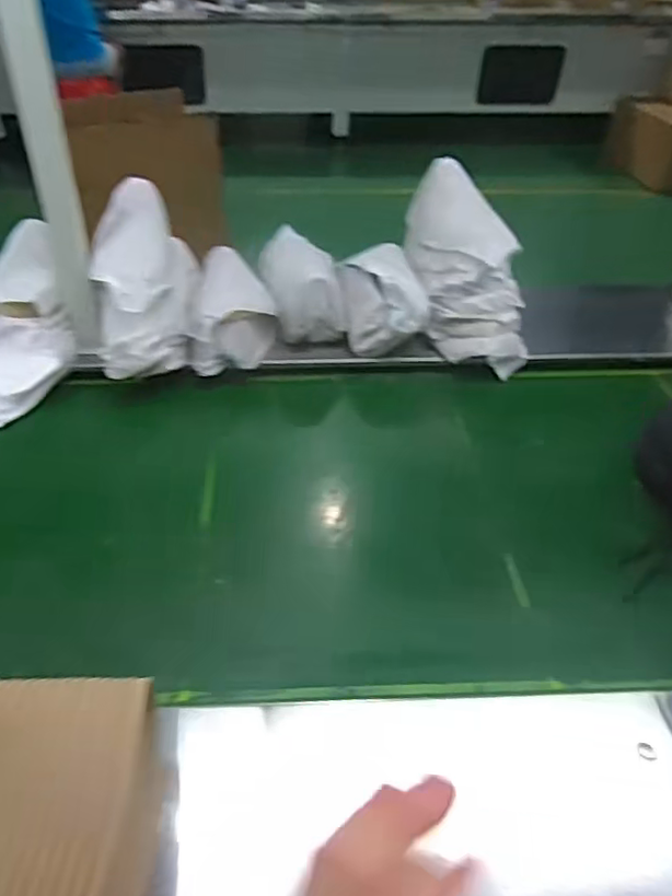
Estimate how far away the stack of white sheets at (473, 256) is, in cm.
94.5
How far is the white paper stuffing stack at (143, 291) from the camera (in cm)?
92.1
